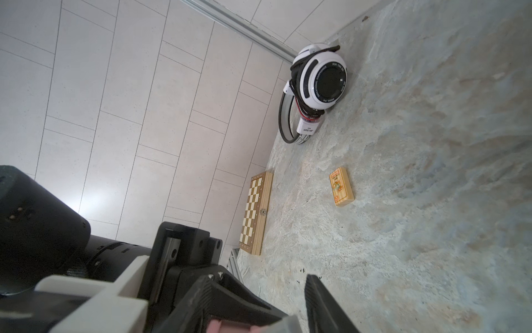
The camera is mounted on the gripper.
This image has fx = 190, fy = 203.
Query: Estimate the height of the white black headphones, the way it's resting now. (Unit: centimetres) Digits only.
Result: 10.0
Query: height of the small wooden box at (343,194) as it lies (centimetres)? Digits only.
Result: 1.5
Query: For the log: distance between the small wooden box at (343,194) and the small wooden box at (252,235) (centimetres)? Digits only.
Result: 33.4
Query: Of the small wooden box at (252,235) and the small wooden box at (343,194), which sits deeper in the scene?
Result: small wooden box at (252,235)
